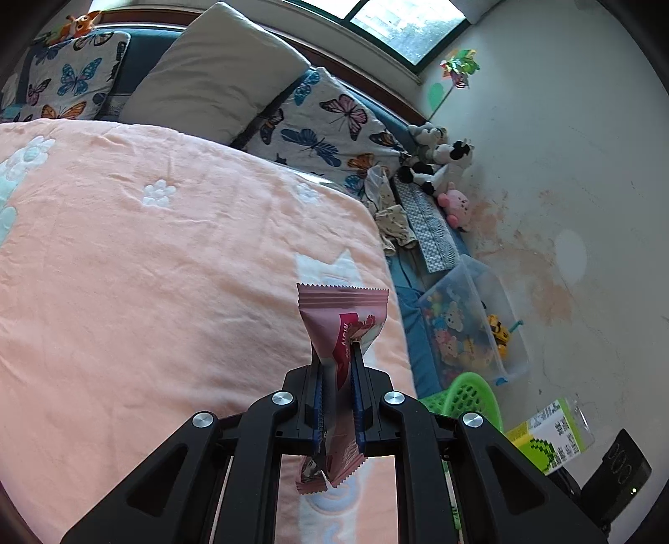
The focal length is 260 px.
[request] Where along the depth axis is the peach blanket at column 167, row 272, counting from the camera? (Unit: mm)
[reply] 201mm.
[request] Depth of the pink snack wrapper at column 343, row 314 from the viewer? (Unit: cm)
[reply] 10.1cm.
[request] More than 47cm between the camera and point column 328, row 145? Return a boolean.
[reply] True
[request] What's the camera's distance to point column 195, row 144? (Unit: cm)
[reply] 29.3cm.
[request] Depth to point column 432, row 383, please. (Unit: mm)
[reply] 771mm.
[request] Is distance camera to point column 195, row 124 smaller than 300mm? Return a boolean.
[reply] False
